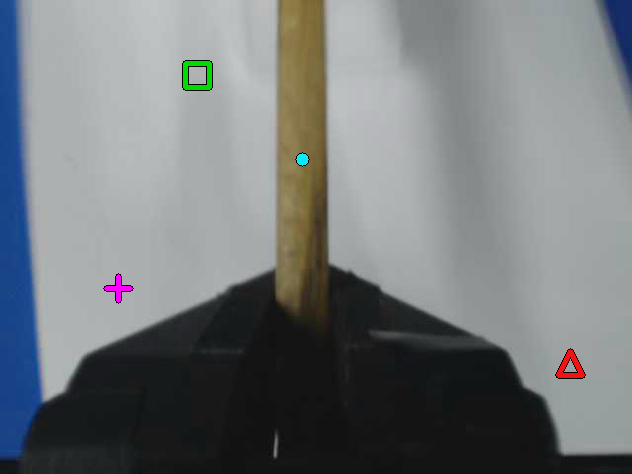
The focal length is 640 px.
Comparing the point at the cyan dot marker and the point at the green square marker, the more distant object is the point at the green square marker.
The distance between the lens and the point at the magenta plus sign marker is 24.0 centimetres.
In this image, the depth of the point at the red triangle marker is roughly 22.9 centimetres.
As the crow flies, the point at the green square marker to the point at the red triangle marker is 17.8 centimetres.
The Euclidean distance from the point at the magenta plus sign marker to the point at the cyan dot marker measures 13.7 centimetres.
